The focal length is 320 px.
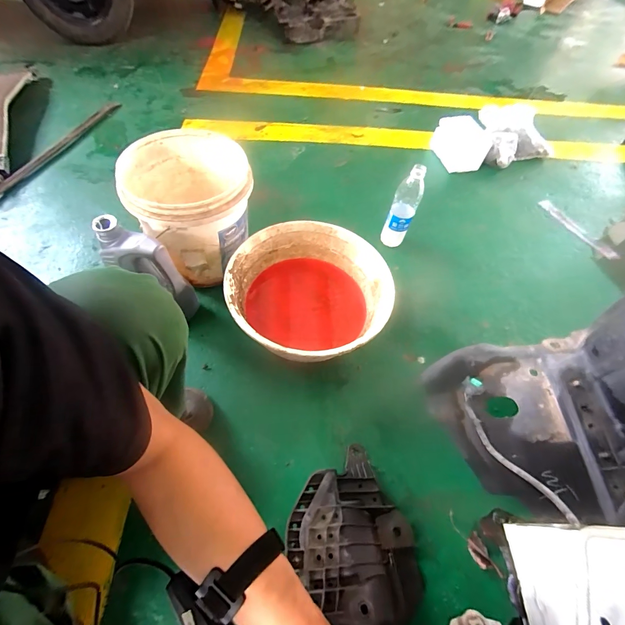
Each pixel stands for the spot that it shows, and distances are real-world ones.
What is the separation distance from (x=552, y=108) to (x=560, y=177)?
0.48m

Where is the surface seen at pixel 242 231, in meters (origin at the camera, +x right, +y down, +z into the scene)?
(-0.163, -0.182, 0.723)

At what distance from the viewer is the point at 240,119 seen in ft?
3.96

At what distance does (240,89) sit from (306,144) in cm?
49.7

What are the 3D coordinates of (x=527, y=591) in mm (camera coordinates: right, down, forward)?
(203, 266, 313)

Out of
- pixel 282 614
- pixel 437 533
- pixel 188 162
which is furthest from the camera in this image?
pixel 188 162

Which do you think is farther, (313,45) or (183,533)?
(313,45)

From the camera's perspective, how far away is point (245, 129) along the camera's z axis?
1177 mm

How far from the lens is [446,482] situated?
0.59 metres

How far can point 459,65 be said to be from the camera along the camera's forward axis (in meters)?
1.60

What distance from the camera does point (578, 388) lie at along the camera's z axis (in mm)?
505

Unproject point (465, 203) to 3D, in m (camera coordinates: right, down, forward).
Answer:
(0.487, -0.351, 1.067)

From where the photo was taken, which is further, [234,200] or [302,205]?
[302,205]

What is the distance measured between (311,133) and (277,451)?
1.09 meters

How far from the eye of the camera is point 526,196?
43.17 inches

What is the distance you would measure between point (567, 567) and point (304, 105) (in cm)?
143.0

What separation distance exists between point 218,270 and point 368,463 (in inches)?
20.51

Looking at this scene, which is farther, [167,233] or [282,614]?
[167,233]

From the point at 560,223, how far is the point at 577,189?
219 mm

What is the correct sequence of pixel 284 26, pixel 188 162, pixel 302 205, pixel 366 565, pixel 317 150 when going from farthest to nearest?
pixel 284 26
pixel 317 150
pixel 302 205
pixel 188 162
pixel 366 565

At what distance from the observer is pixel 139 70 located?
1322 millimetres

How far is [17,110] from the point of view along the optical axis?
1136 mm

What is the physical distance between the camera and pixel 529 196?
1.10 metres
